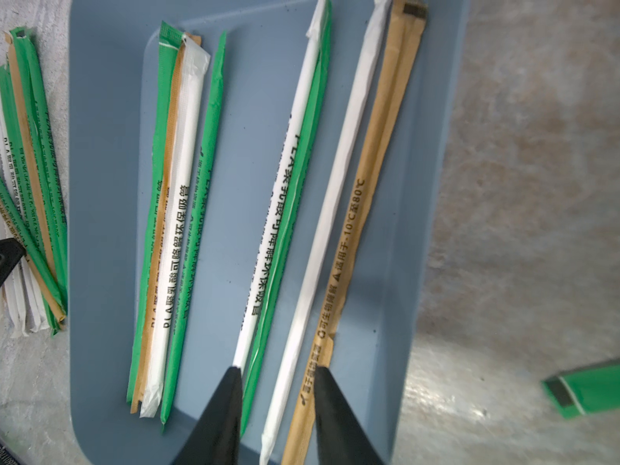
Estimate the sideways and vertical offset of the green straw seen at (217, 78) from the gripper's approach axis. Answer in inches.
Left 1.5 in and up 3.7 in.
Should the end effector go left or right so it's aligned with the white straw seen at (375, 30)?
Right.
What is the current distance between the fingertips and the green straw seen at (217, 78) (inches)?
5.6 in.
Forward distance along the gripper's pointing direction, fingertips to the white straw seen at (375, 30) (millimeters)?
74 mm.
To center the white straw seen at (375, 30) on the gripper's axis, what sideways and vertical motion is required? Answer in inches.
Right 1.5 in and up 4.4 in.
